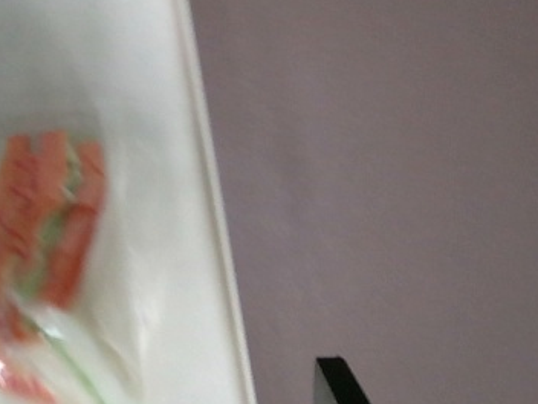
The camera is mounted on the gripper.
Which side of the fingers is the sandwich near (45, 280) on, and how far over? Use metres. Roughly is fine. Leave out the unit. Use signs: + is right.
-0.04
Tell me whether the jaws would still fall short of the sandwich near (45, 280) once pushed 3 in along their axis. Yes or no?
no
